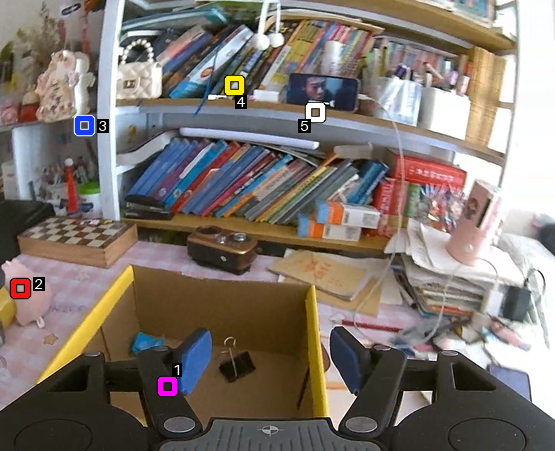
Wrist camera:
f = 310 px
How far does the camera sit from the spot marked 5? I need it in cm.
approx. 60.4 centimetres
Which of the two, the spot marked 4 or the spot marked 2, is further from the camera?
the spot marked 4
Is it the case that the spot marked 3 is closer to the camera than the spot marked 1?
no
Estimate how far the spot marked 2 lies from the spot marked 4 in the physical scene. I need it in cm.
approx. 59.5 centimetres
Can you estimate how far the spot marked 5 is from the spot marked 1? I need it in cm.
approx. 61.3 centimetres
